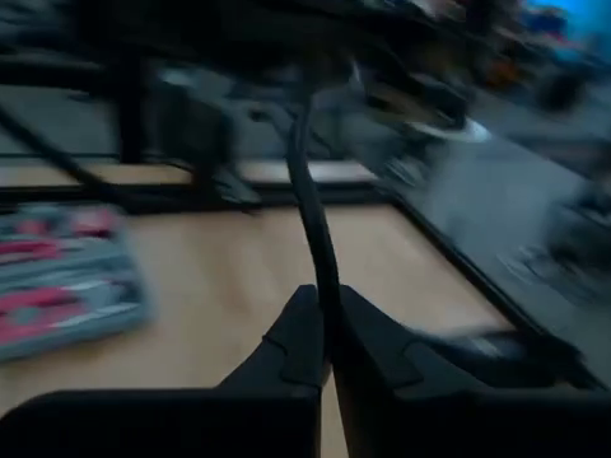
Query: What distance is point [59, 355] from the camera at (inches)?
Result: 16.2 inches.
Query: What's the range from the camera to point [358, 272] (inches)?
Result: 24.5 inches.
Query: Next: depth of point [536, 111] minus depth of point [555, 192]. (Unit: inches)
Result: 62.7 inches.
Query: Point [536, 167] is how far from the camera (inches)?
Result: 147.8 inches.
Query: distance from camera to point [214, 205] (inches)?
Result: 27.5 inches.
